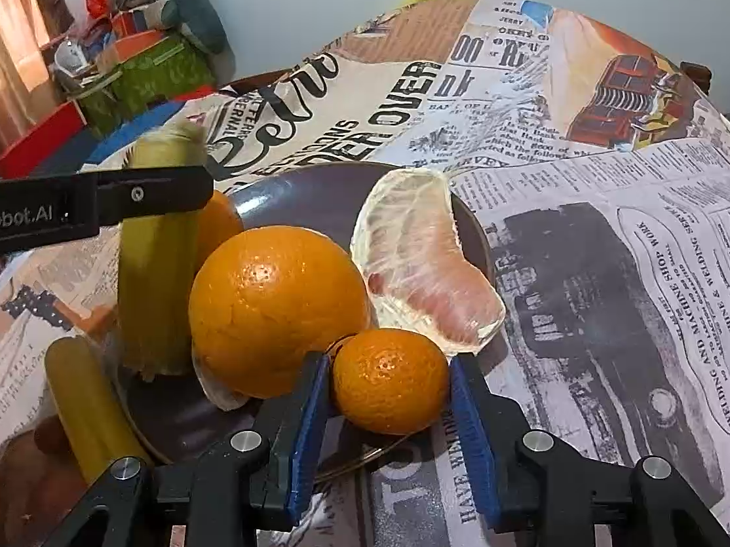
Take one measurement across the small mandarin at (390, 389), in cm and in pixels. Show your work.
True size: about 3.1 cm
Edge pixels: (390, 329), (390, 435)
Apparent size = 435 - 329 = 106 px
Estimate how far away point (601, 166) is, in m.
0.234
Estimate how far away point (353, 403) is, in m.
0.110
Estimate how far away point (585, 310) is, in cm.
15.8
